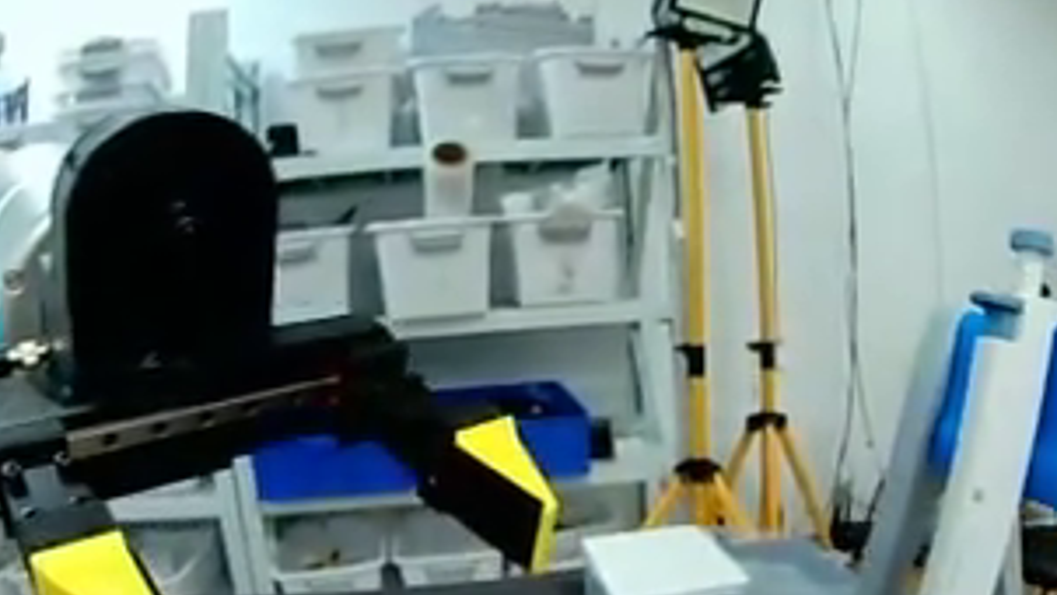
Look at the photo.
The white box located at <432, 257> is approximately 26 centimetres in width.
